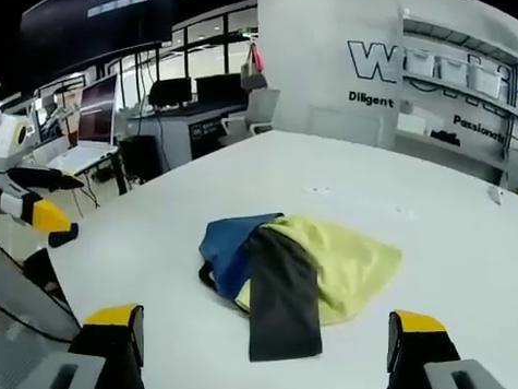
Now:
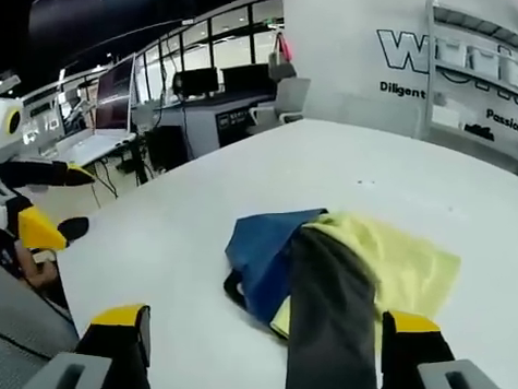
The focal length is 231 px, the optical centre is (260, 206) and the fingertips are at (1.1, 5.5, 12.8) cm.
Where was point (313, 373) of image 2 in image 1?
[271, 338]
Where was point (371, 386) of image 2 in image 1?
[318, 349]
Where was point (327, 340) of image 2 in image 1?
[280, 312]
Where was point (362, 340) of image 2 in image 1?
[307, 311]
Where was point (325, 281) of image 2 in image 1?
[276, 267]
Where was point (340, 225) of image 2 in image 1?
[292, 225]
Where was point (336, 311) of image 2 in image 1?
[285, 290]
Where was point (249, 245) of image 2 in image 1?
[217, 242]
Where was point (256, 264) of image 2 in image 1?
[223, 257]
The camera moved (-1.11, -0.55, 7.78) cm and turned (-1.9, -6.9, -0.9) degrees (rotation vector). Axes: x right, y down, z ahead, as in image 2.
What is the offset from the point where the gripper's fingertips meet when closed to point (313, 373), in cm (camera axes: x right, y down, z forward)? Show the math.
Same point in image 1: (271, 338)
Lens distortion: too large to triangulate
Depth by eye ≈ 17.3 cm
Right of the camera ≈ 5.1 cm
Down from the camera ≈ 15.8 cm
Offset = (right, down, depth) - fingertips = (5.1, 15.8, 17.3) - (1.1, 5.5, 12.8) = (4.0, 10.3, 4.5) cm
Is that point where the fingertips would close? no
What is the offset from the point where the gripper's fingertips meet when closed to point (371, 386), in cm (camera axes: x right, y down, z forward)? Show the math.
Same point in image 1: (318, 349)
Lens distortion: too large to triangulate
Depth by eye ≈ 15.0 cm
Right of the camera ≈ 10.6 cm
Down from the camera ≈ 17.1 cm
Offset = (right, down, depth) - fingertips = (10.6, 17.1, 15.0) - (1.1, 5.5, 12.8) = (9.5, 11.6, 2.2) cm
Is that point where the fingertips would close? no
